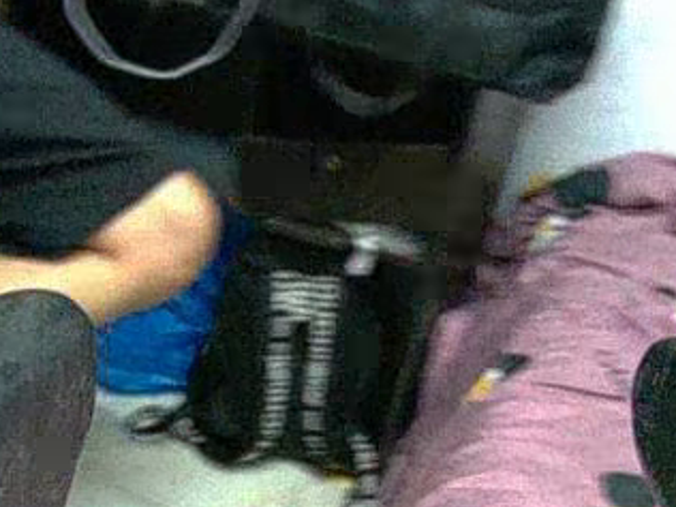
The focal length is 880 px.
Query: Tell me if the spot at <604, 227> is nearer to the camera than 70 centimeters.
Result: No
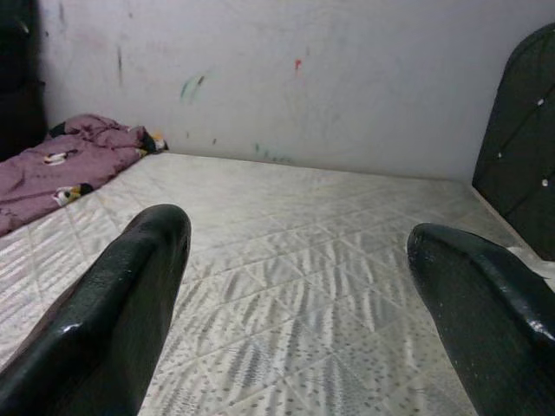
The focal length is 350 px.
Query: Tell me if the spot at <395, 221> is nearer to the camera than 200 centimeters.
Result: Yes
